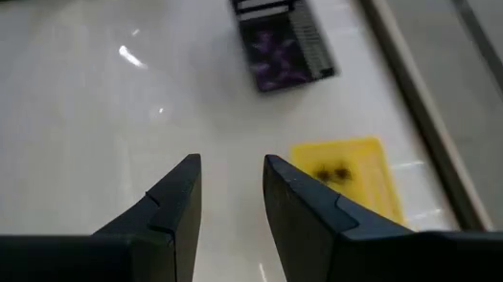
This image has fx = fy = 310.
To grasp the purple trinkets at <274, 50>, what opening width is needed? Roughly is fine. 0.08 m
